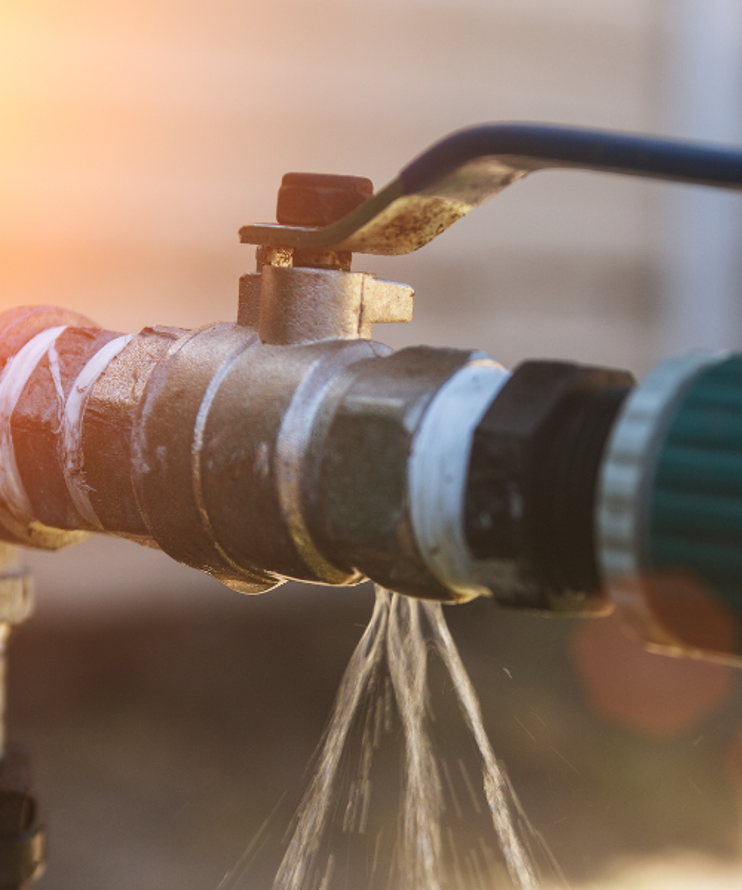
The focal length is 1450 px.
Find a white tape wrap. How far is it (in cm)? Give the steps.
Pixel: (450, 475)
Edges: (441, 582), (462, 368)
Span in the image = √((462 - 441)² + (582 - 368)²) = 215 px
Real span ≈ 2.8 cm
Depth = focal length × real span / span in the image = 1450 × 2.8 / 215 = 18.9 cm
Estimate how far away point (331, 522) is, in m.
0.19
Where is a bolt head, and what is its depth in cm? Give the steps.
Pixel: (319, 198)
Edges: (276, 206), (373, 189)
Span in the image = √((373 - 276)² + (206 - 189)²) = 98 px
Real span ≈ 1.5 cm
Depth = focal length × real span / span in the image = 1450 × 1.5 / 98 = 22.2 cm
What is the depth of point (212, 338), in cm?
21.6
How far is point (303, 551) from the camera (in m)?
0.20
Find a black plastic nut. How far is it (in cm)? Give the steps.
Pixel: (542, 478)
Edges: (527, 605), (557, 362)
Span in the image = √((557 - 527)² + (605 - 362)²) = 245 px
Real span ≈ 3.0 cm
Depth = focal length × real span / span in the image = 1450 × 3.0 / 245 = 17.8 cm
